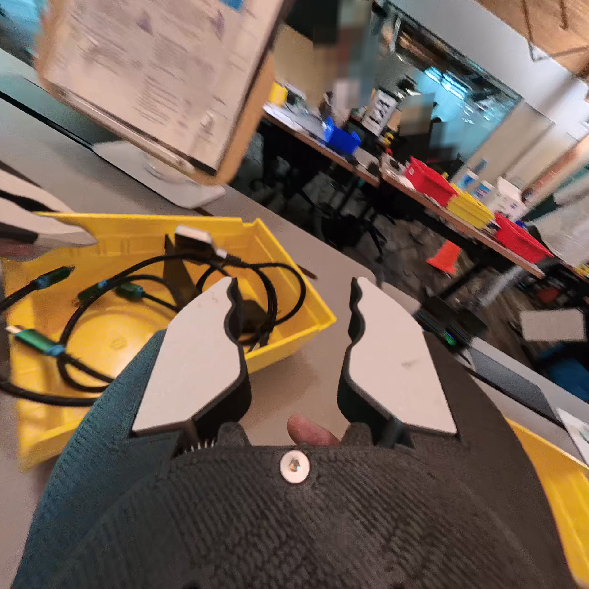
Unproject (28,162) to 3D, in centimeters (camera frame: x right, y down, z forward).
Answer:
(-43.5, -21.7, 40.4)

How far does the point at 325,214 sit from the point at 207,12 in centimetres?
234.6

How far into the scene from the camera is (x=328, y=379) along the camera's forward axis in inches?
15.26

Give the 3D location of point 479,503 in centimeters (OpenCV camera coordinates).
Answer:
(3.6, 4.0, 4.8)

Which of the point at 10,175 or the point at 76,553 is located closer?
the point at 76,553

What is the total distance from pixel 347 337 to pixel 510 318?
3.70 m

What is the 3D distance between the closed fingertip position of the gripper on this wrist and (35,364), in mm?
231

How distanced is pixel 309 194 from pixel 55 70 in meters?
2.56

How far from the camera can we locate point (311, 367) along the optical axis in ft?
1.27

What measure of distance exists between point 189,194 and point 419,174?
4.943 ft

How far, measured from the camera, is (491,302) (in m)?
3.17

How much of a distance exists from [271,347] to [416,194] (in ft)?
5.17

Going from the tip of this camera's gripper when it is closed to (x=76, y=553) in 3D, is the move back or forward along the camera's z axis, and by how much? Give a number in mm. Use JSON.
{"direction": "back", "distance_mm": 105}

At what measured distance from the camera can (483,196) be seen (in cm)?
191.3

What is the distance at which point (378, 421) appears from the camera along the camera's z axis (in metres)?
0.07

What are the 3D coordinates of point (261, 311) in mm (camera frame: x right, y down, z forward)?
(-52, 27, 388)

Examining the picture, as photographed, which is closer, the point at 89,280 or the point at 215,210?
the point at 89,280

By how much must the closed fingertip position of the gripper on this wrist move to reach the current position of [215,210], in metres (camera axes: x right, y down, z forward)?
(-0.175, -0.179, 0.405)

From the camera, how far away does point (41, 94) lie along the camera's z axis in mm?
541

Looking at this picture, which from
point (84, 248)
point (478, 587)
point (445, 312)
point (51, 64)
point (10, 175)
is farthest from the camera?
point (445, 312)

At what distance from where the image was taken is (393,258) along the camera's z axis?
272.3cm

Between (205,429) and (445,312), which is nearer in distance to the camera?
(205,429)

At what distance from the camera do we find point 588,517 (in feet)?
1.10

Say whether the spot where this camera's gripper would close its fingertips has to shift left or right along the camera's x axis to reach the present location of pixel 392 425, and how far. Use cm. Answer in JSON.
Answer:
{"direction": "right", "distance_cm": 2.5}

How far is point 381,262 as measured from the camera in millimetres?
2499

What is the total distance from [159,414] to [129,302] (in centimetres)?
31.3

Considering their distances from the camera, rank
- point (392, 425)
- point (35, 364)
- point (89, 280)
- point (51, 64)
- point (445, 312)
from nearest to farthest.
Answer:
point (392, 425)
point (35, 364)
point (89, 280)
point (51, 64)
point (445, 312)
